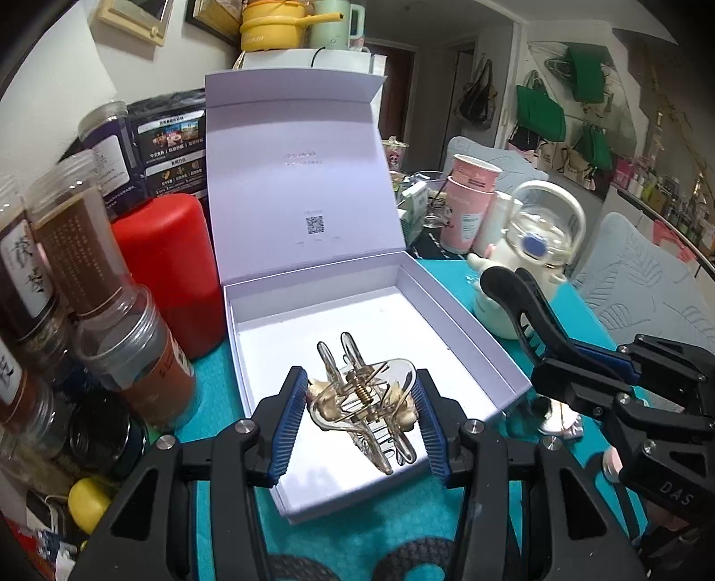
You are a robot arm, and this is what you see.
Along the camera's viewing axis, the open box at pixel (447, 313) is 28.8 centimeters out.
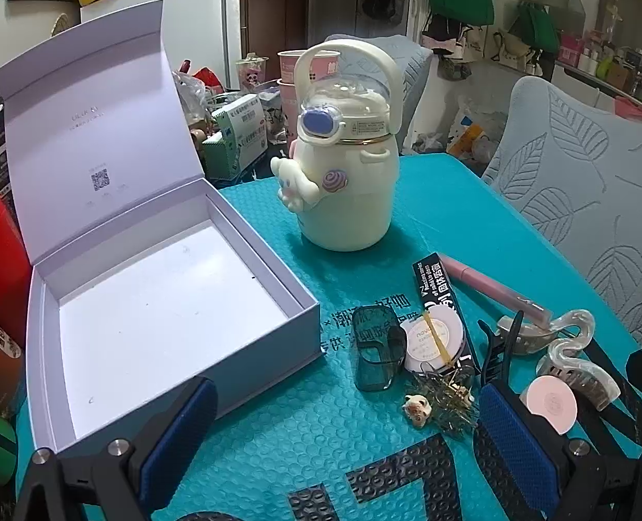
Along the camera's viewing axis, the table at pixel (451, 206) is 37.5 centimeters out.
